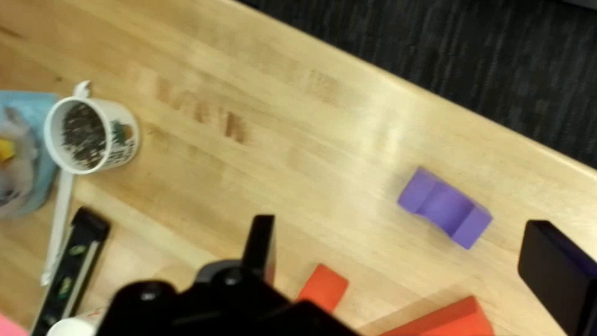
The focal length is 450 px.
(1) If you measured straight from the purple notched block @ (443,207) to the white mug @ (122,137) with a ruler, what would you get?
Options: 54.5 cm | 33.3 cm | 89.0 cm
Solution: 33.3 cm
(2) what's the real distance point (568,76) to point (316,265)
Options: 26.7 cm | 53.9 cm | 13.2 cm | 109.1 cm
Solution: 109.1 cm
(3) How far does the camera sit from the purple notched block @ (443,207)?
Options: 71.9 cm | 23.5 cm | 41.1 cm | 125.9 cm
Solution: 41.1 cm
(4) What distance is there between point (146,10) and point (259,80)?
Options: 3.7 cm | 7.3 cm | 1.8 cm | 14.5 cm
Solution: 14.5 cm
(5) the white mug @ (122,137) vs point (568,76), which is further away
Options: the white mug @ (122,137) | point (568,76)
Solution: point (568,76)
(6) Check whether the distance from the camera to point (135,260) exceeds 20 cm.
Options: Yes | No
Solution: Yes
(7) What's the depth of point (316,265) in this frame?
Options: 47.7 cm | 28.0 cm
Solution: 47.7 cm
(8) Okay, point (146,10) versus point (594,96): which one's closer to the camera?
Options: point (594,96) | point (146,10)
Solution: point (146,10)
